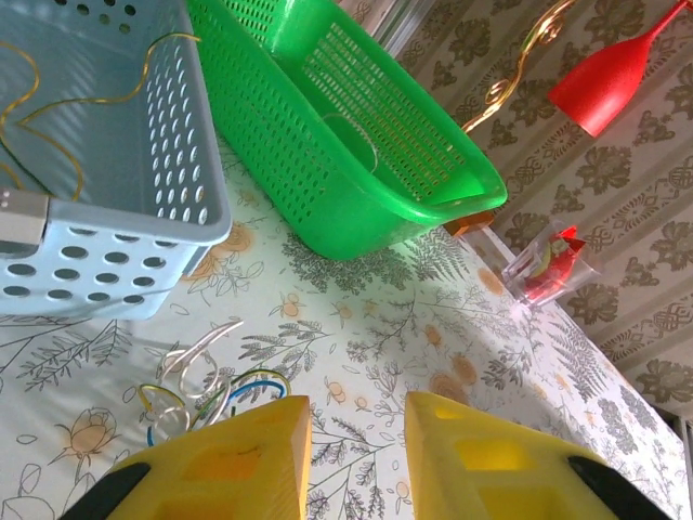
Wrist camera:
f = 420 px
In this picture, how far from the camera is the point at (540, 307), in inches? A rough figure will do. 21 inches
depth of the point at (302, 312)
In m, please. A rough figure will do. 0.29 metres
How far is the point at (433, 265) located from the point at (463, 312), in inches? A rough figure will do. 2 inches
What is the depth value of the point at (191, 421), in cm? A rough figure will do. 20 centimetres
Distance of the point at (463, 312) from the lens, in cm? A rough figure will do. 42 centimetres
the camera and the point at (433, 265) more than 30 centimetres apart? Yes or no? yes
